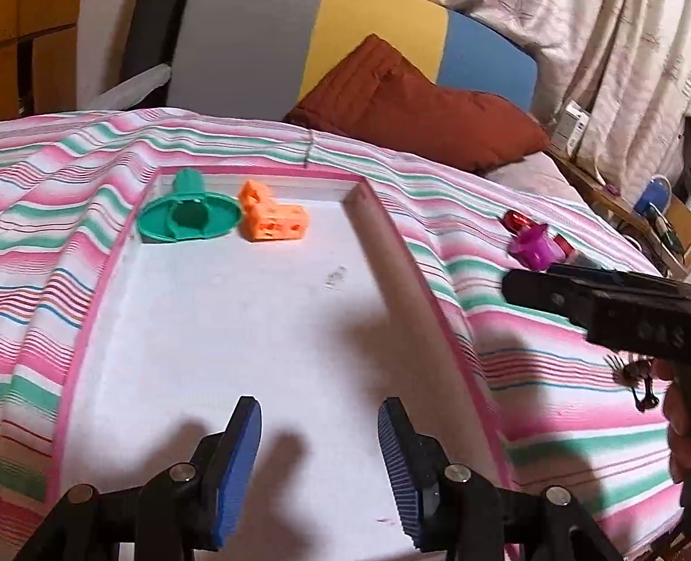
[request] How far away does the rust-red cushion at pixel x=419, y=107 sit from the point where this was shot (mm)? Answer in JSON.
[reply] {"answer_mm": 565}
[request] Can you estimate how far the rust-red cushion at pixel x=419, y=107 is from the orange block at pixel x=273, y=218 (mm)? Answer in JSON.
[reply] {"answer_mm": 456}
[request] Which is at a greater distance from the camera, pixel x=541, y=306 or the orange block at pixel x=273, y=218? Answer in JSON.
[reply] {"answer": "orange block at pixel x=273, y=218"}
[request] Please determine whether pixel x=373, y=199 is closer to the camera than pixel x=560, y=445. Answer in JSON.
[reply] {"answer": false}
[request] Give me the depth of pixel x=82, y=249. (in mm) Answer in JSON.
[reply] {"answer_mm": 186}
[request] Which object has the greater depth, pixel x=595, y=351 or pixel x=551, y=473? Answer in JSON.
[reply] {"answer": "pixel x=595, y=351"}
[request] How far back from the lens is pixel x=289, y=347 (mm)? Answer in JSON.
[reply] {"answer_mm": 189}
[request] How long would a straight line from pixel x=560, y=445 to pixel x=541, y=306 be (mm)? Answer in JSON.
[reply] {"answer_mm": 110}
